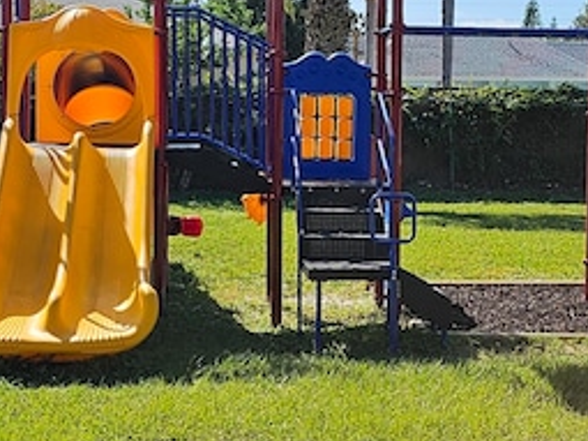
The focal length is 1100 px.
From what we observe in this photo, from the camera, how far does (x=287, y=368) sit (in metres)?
5.92

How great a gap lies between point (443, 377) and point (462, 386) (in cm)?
20

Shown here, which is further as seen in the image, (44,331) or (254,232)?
(254,232)

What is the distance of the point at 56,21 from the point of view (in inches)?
305

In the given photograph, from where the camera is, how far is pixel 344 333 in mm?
6995

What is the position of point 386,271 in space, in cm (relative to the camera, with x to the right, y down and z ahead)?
(55, 30, 651)

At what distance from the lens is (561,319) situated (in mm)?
7318

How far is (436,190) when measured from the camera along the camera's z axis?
17.1 meters

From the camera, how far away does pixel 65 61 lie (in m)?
8.47

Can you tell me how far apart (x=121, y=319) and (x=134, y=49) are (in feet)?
8.37

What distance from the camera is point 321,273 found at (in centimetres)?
641

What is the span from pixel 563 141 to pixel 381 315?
10760 mm

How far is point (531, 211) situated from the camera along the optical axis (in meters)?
14.6

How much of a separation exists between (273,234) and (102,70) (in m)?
2.20

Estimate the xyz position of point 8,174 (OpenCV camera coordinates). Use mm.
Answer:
(-1760, -288, 6846)

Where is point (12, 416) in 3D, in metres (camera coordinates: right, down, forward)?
(-1.24, 0.86, 4.95)

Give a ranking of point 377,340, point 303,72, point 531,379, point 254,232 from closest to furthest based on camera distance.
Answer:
point 531,379
point 377,340
point 303,72
point 254,232

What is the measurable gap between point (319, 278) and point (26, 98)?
2.96m

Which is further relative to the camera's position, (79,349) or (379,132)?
(379,132)

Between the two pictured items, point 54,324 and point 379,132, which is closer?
point 54,324

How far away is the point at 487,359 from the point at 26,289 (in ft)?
8.69

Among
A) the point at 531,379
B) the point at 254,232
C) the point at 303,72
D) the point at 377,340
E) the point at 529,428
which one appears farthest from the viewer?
the point at 254,232

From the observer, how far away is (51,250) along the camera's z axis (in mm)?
6626
